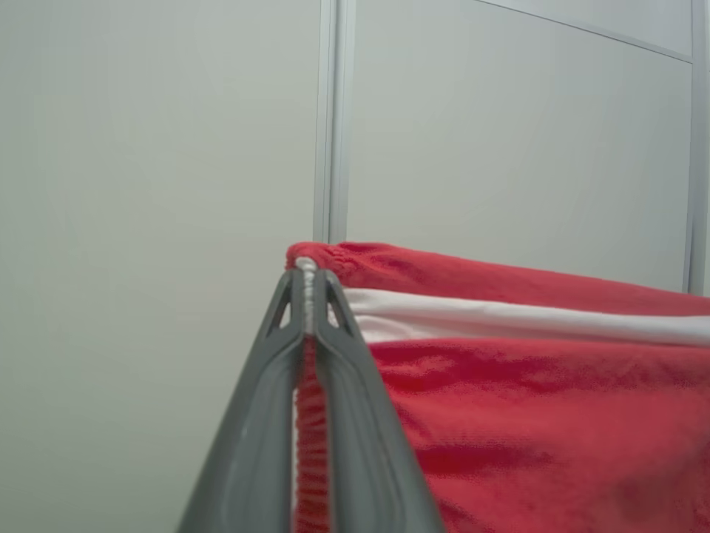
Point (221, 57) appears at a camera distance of 0.559 m.
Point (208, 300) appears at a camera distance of 0.585 m.
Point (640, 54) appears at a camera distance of 0.939 m.
